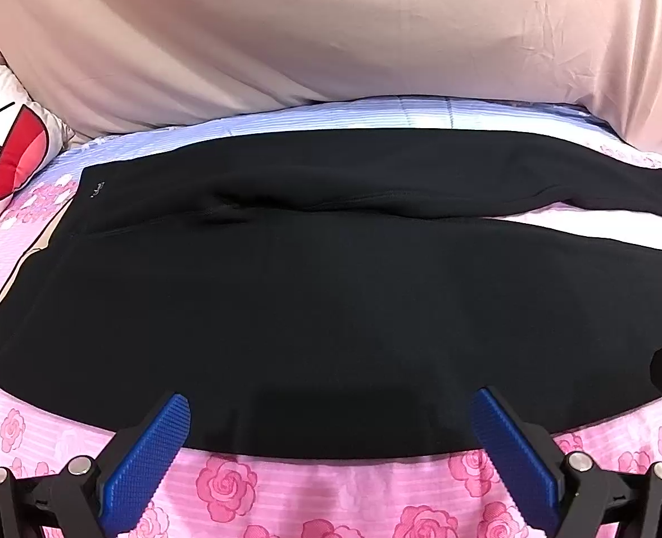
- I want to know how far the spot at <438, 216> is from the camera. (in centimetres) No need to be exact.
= 29
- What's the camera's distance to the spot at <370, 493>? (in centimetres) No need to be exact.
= 15
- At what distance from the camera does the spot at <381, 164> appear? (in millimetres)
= 345
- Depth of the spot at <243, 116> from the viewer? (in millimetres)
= 507
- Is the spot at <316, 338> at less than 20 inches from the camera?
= Yep
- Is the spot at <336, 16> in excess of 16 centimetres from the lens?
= Yep
